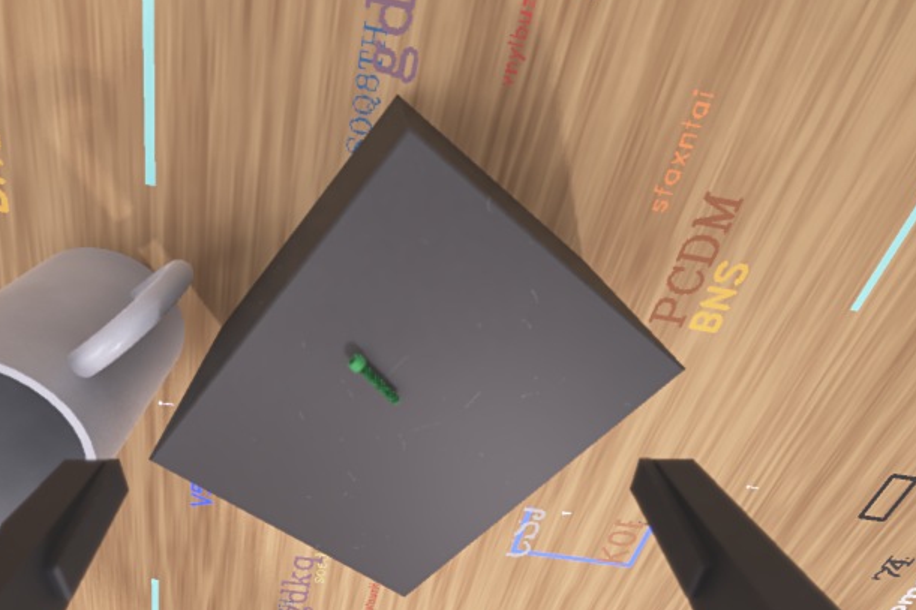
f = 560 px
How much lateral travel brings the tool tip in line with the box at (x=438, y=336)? right by 1.7 centimetres
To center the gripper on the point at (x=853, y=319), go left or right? right
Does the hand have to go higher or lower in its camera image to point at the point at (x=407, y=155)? up
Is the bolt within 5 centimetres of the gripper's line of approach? yep
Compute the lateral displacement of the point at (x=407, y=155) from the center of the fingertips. right by 0.7 centimetres
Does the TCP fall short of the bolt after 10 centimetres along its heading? nope
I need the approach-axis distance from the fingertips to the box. about 6.5 centimetres
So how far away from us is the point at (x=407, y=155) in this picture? about 13.6 centimetres
